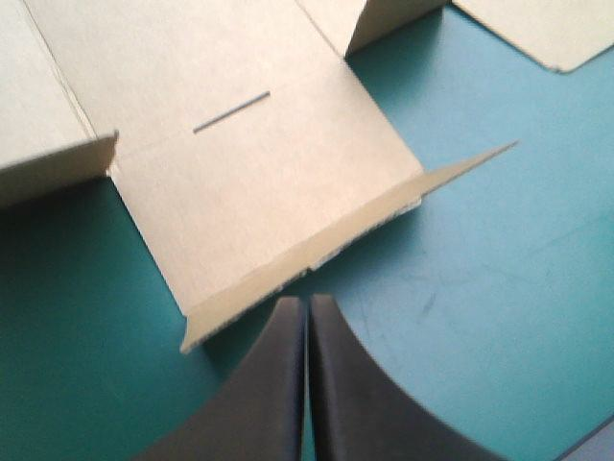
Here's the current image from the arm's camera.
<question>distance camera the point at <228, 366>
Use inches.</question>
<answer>9.8</answer>
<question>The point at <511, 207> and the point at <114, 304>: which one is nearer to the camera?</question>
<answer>point at <114, 304></answer>
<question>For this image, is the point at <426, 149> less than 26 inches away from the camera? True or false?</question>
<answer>True</answer>
